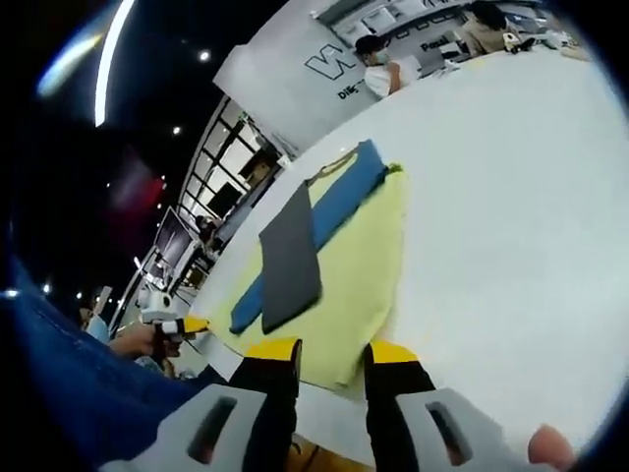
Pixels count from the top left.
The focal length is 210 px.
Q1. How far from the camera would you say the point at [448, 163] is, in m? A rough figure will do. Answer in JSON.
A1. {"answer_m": 0.19}

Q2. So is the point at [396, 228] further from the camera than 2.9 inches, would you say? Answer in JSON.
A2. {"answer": true}

